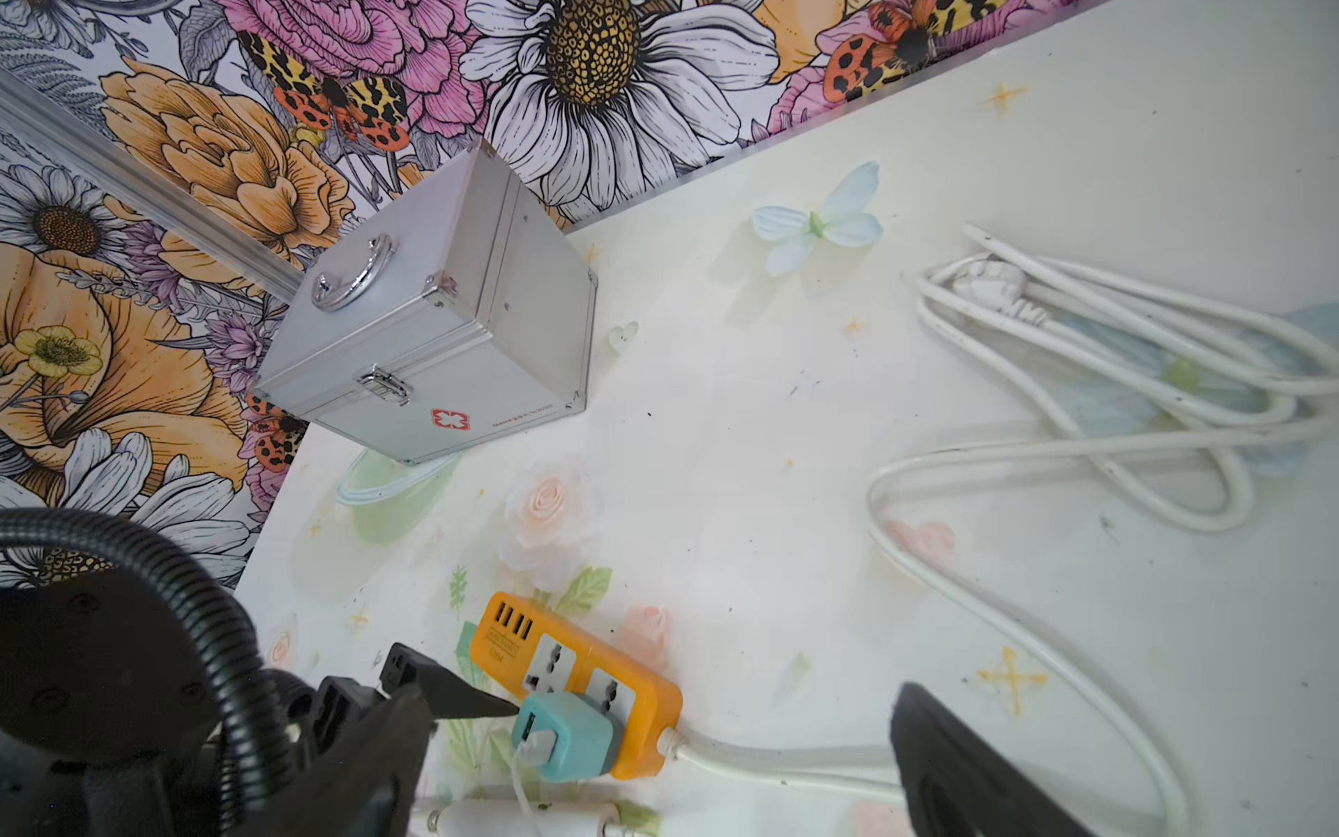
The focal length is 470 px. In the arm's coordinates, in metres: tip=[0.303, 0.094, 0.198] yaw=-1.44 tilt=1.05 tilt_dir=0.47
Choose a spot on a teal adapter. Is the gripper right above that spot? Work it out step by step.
Teal adapter: at (555, 710)
Where the gripper would land: (844, 710)
Offset right in the picture ≈ -0.132 m
Offset up in the picture ≈ -0.002 m
Picture right, in the arm's axes = (cos(yaw), sin(yaw)) = (cos(-1.44), sin(-1.44)) = (0.130, -0.991)
Picture up, in the arm's axes = (-sin(yaw), cos(yaw)) = (0.991, 0.130)
Move = offset right × picture right + offset up × picture up = -0.132 × (0.130, -0.991) + (-0.002) × (0.991, 0.130) = (-0.019, 0.131) m
New position = tip + move = (0.303, 0.094) + (-0.019, 0.131) = (0.284, 0.225) m
Length of the move = √((-0.019)² + 0.131²) = 0.132 m
Lined up (within 0.02 m)? 0.132 ≥ 0.02, so no
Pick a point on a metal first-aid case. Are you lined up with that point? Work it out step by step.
Metal first-aid case: at (429, 350)
Where the gripper would land: (844, 710)
Offset right in the picture ≈ -0.250 m
Offset up in the picture ≈ 0.229 m
Picture right, in the arm's axes = (cos(yaw), sin(yaw)) = (cos(-1.44), sin(-1.44)) = (0.130, -0.991)
Picture up, in the arm's axes = (-sin(yaw), cos(yaw)) = (0.991, 0.130)
Move = offset right × picture right + offset up × picture up = -0.250 × (0.130, -0.991) + 0.229 × (0.991, 0.130) = (0.194, 0.278) m
New position = tip + move = (0.303, 0.094) + (0.194, 0.278) = (0.497, 0.372) m
Length of the move = √(0.194² + 0.278²) = 0.339 m
Lined up (within 0.02 m)? 0.339 ≥ 0.02, so no
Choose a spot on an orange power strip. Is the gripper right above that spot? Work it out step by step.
Orange power strip: at (532, 649)
Where the gripper would land: (844, 710)
Offset right in the picture ≈ -0.190 m
Offset up in the picture ≈ 0.032 m
Picture right, in the arm's axes = (cos(yaw), sin(yaw)) = (cos(-1.44), sin(-1.44)) = (0.130, -0.991)
Picture up, in the arm's axes = (-sin(yaw), cos(yaw)) = (0.991, 0.130)
Move = offset right × picture right + offset up × picture up = -0.190 × (0.130, -0.991) + 0.032 × (0.991, 0.130) = (0.007, 0.192) m
New position = tip + move = (0.303, 0.094) + (0.007, 0.192) = (0.310, 0.286) m
Length of the move = √(0.007² + 0.192²) = 0.192 m
Lined up (within 0.02 m)? 0.192 ≥ 0.02, so no
